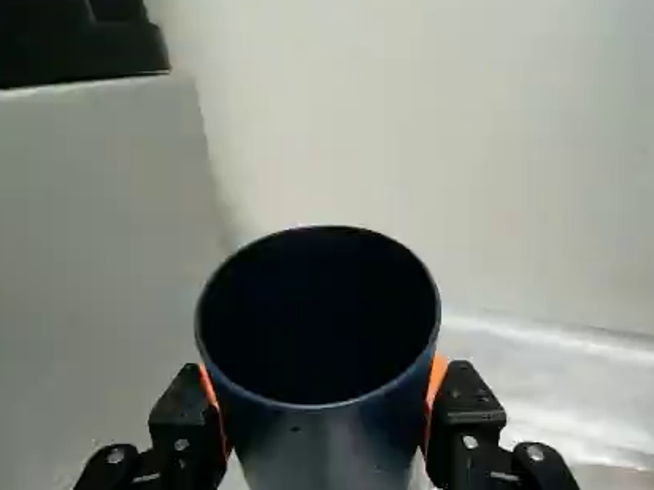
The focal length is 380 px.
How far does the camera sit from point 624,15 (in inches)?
10.78

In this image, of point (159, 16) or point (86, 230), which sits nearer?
point (86, 230)

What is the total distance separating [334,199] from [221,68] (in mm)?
169

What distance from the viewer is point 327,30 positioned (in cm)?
34.3

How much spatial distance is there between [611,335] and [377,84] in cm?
31.9

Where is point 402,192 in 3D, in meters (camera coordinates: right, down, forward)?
(0.073, -0.050, 0.376)

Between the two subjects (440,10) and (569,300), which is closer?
(440,10)

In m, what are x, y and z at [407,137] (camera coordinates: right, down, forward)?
(0.073, -0.097, 0.355)

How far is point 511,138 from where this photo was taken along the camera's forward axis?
32.7 centimetres

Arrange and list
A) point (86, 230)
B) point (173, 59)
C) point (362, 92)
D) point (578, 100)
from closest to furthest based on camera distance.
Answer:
point (86, 230)
point (578, 100)
point (362, 92)
point (173, 59)

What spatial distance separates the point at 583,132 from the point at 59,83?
0.369 meters

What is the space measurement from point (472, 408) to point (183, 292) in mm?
278

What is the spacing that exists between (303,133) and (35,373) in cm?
29.3

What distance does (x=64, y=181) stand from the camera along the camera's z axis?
0.227 meters

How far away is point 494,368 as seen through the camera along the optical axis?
0.385 metres

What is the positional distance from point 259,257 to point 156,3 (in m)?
0.373

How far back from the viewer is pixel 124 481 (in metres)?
0.107

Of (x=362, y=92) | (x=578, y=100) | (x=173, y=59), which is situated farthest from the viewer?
(x=173, y=59)

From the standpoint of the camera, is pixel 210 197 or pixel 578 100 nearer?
pixel 578 100

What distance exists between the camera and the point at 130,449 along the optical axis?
0.119 meters

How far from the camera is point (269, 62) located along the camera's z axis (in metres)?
0.371

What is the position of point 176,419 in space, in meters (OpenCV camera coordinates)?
(-0.046, 0.054, 0.113)

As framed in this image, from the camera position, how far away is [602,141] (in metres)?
0.306
